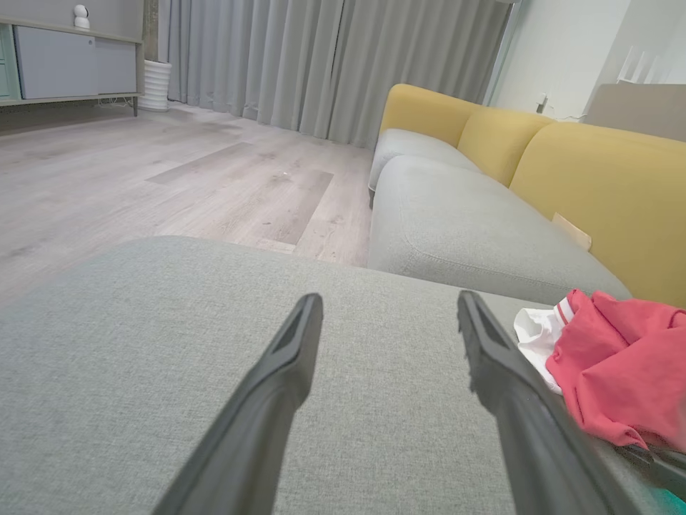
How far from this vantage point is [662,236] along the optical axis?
0.70 m

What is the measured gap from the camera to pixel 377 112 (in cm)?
359.1

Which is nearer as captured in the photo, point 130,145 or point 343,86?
point 130,145

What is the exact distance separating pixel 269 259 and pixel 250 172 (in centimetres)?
173.6

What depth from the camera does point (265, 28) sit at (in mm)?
3389

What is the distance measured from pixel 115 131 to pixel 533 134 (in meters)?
2.35

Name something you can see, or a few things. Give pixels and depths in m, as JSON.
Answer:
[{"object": "sofa", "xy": [680, 207], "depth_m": 0.669}]

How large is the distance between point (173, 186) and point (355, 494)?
1.69 metres

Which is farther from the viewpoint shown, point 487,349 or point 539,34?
point 539,34

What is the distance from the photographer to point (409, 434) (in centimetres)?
23.6

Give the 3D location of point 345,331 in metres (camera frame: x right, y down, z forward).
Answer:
(0.003, 0.069, 0.327)

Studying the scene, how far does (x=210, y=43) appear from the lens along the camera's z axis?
11.441 ft

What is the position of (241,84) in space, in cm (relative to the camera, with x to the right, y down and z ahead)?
(-97.7, -169.1, 361.0)

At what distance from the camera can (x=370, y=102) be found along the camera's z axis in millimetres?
3571

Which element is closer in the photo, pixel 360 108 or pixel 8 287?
pixel 8 287

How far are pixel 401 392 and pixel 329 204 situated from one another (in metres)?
1.63

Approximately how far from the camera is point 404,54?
3.35 metres

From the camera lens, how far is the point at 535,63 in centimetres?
232.3
